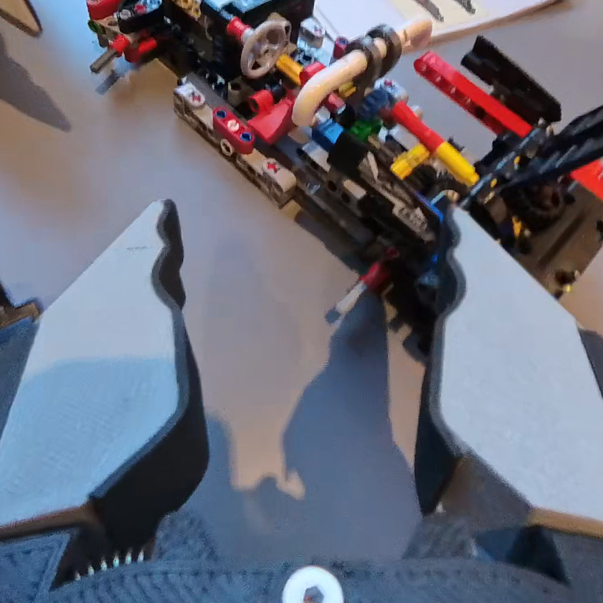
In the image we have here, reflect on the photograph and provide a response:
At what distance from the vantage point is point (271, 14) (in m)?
0.206

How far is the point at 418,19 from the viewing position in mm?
190

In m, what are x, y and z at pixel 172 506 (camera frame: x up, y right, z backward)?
(-0.029, -0.018, -0.075)

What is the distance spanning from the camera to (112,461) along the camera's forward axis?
70 mm

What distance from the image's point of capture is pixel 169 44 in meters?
0.233

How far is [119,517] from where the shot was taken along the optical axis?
67mm

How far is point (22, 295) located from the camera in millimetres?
189

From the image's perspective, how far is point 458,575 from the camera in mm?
55

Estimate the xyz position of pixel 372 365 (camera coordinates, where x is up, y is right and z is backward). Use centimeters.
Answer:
(-2.3, 2.8, -19.8)

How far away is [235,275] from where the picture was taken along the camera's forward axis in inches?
8.04

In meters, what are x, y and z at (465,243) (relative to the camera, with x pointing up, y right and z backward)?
(0.014, 0.038, -0.113)

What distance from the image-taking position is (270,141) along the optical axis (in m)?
0.206
